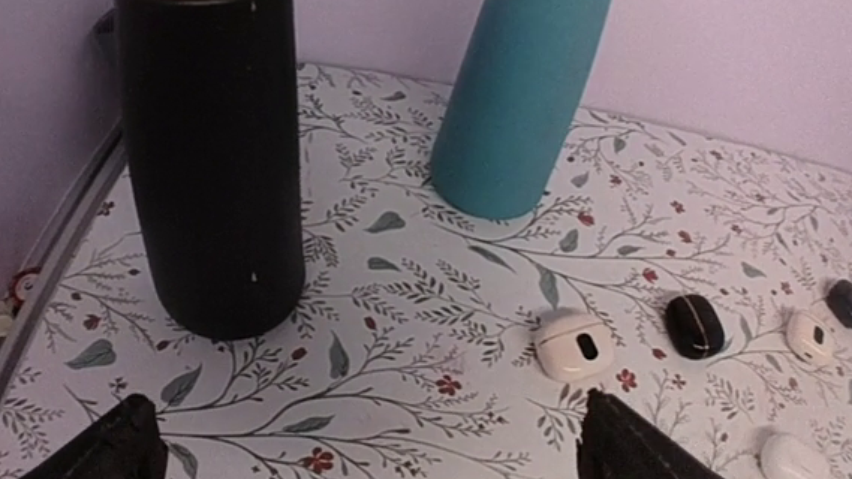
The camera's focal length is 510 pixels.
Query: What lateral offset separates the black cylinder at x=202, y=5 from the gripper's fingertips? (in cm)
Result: It's 5.7 cm left.
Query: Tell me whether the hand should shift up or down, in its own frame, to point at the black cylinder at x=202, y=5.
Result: Shift up.
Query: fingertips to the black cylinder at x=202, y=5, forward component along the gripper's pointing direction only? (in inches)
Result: 4.2 in.
